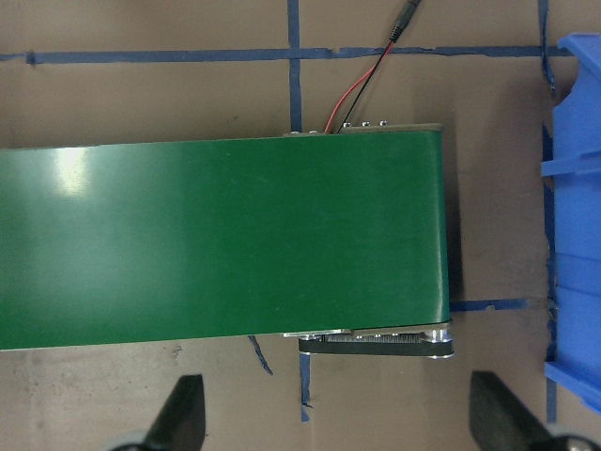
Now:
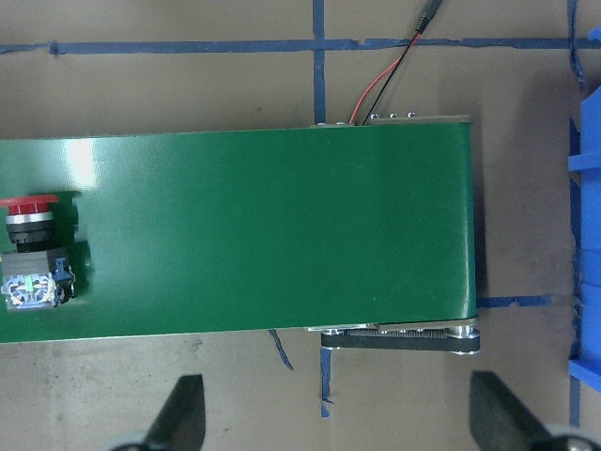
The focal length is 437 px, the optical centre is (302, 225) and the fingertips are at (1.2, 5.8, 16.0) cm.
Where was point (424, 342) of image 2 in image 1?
[399, 347]
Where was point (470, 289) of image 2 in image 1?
[444, 294]
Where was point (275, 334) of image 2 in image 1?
[255, 339]
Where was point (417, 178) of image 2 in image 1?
[390, 186]
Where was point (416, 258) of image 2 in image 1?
[391, 264]
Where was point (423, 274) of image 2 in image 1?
[397, 280]
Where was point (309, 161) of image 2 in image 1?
[283, 169]
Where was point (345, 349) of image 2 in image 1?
[323, 355]
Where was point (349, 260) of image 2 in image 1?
[326, 267]
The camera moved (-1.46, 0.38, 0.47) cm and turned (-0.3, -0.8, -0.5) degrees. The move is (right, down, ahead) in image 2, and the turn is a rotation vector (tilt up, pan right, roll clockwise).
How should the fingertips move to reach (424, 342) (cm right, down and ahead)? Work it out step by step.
Same point in image 1: (399, 347)
Lens distortion: small
With the camera's turn undone = (399, 347) rotated by (0.3, 0.8, 0.5) degrees = (404, 346)
Parallax in x = 404 - 424 = -20 px
Pixels from centre = 404 - 302 = 102 px
Depth = (focal length * move right - pixels from centre * move ahead) / parallax = (437 * (-1.46) - 102 * 0.47) / (-20) = (-638.02 - 47.94) / (-20) = -685.96 / (-20) = 34.3 cm
Right of the camera = (x - centre x) * depth / focal length = (424 - 302) * 34.3 / 437 = 9.6 cm
Down from the camera = (y - centre y) * depth / focal length = (342 - 225) * 34.3 / 437 = 9.2 cm
Offset = (right, down, depth) - fingertips = (9.6, 9.2, 34.3) - (1.2, 5.8, 16.0) = (8.4, 3.4, 18.3) cm
If I closed now, would that point be between the fingertips? no
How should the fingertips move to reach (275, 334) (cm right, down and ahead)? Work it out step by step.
Same point in image 1: (255, 339)
Lens distortion: small
With the camera's turn undone = (255, 339) rotated by (0.3, 0.8, 0.5) degrees = (260, 336)
Parallax in x = 260 - 275 = -15 px
Pixels from centre = 260 - 302 = -42 px
Depth = (focal length * move right - pixels from centre * move ahead) / parallax = (437 * (-1.46) - (-42) * 0.47) / (-15) = (-638.02 - (-19.74)) / (-15) = -618.28 / (-15) = 41.2 cm
Right of the camera = (x - centre x) * depth / focal length = (275 - 302) * 41.2 / 437 = -2.5 cm
Down from the camera = (y - centre y) * depth / focal length = (334 - 225) * 41.2 / 437 = 10.3 cm
Offset = (right, down, depth) - fingertips = (-2.5, 10.3, 41.2) - (1.2, 5.8, 16.0) = (-3.7, 4.5, 25.2) cm
If I closed now, would that point be between the fingertips? no
